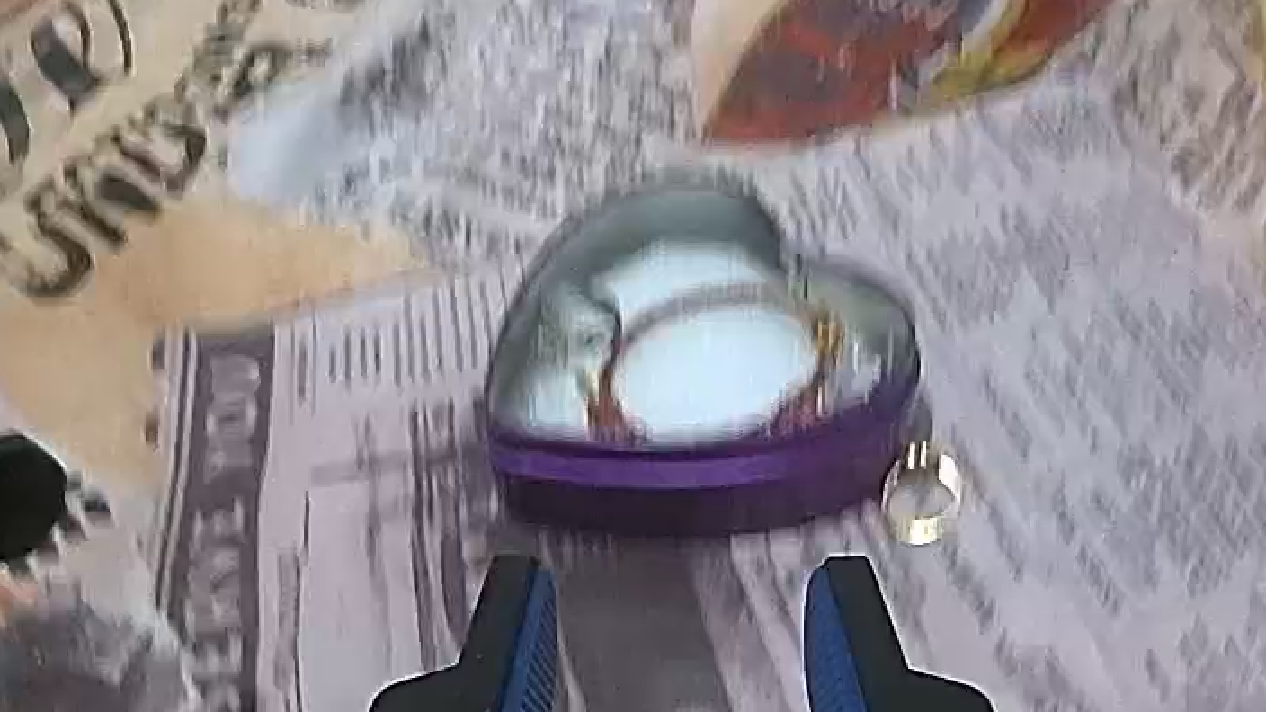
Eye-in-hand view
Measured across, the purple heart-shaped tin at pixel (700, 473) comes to 9.8 cm.
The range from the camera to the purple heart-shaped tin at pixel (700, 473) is 23.4 cm.
